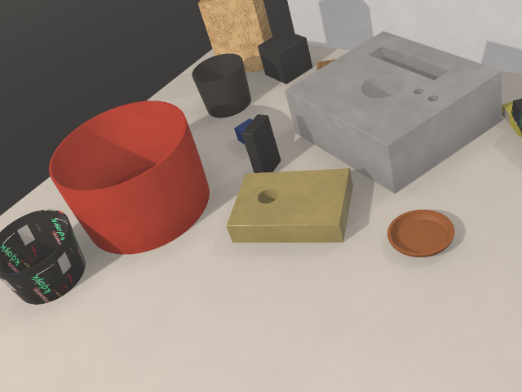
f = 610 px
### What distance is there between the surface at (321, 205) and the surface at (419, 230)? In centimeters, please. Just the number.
10.3

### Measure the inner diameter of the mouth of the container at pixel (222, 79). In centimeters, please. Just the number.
7.5

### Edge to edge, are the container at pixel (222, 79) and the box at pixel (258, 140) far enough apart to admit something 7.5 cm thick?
yes

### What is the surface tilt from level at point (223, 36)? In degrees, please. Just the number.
90

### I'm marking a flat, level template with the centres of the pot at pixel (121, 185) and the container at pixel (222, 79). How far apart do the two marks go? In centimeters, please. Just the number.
23.0

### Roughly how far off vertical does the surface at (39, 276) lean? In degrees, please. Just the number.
8

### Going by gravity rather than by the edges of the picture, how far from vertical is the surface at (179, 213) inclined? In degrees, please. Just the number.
3

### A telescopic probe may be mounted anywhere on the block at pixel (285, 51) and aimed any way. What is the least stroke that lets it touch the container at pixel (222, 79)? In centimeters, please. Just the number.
4.4

